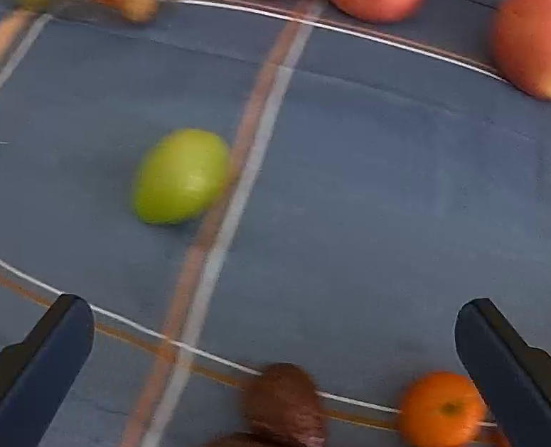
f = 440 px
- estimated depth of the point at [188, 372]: 18 centimeters
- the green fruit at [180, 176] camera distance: 19 centimeters
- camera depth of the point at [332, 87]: 24 centimeters
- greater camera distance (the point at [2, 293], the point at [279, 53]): The point at [279, 53]
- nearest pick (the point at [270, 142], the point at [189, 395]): The point at [189, 395]
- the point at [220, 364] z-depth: 19 centimeters
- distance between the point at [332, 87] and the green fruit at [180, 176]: 11 centimeters
